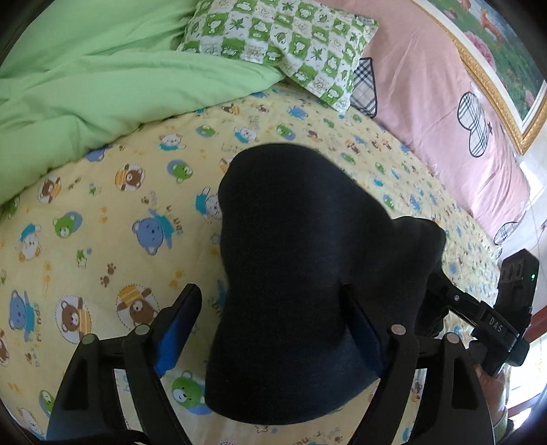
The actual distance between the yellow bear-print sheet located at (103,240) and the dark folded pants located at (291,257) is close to 13.1 centimeters.
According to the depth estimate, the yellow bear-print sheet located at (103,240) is 11.7 centimeters from the camera.
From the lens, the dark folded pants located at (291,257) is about 9.2 centimeters away.
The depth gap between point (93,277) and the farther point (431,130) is 25.9 centimeters.
